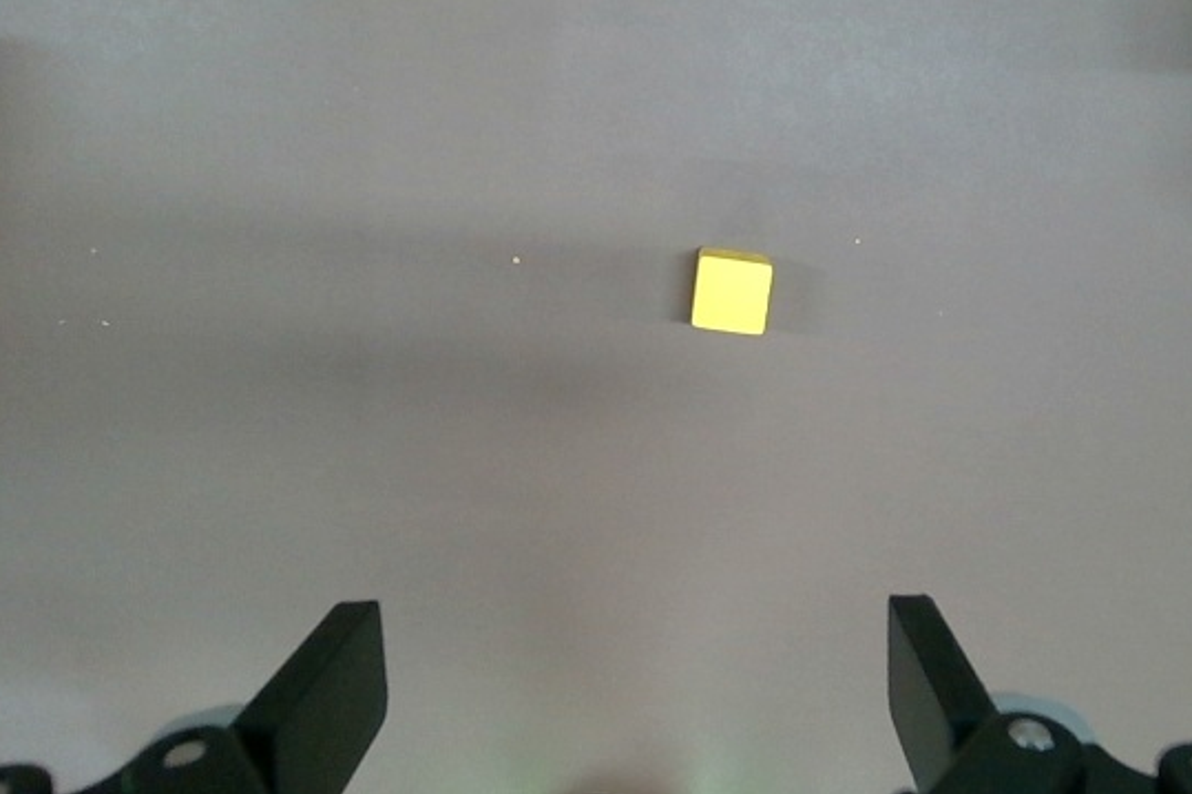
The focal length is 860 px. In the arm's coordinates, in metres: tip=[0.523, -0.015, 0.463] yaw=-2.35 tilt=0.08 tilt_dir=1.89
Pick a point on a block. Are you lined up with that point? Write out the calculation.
Block: at (730, 293)
Where the gripper would land: (693, 268)
Error right in the picture ≈ 0.026 m
Error up in the picture ≈ -0.009 m
Picture right, in the arm's axes = (cos(yaw), sin(yaw)) = (cos(-2.35), sin(-2.35)) = (-0.703, -0.711)
Picture up, in the arm's axes = (-sin(yaw), cos(yaw)) = (0.711, -0.703)
Move = error right × picture right + error up × picture up = 0.026 × (-0.703, -0.711) + (-0.009) × (0.711, -0.703) = (-0.025, -0.012) m
Target = tip + move = (0.523, -0.015) + (-0.025, -0.012) = (0.498, -0.027) m
Length of the move = √((-0.025)² + (-0.012)²) = 0.028 m
Lined up (within 0.02 m)? 0.028 ≥ 0.02, so no
